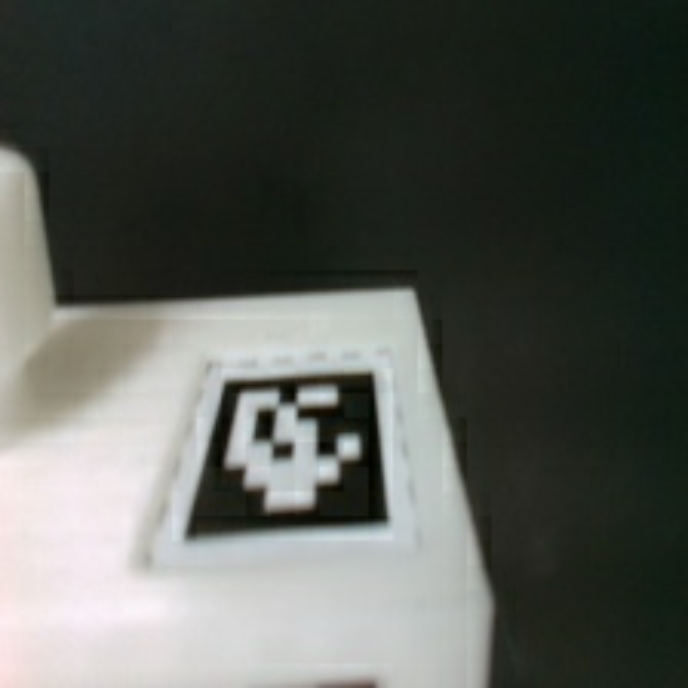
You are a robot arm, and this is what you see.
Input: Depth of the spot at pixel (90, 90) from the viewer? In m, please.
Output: About 0.121 m
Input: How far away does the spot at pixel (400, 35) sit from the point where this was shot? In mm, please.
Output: About 123 mm
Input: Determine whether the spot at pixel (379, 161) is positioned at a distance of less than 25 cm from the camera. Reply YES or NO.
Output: YES
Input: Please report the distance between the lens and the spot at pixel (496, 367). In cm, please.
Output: About 14.6 cm
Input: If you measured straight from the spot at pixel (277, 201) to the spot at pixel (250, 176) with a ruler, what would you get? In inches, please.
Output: About 0.3 in
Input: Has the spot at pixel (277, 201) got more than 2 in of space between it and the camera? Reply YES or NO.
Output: YES
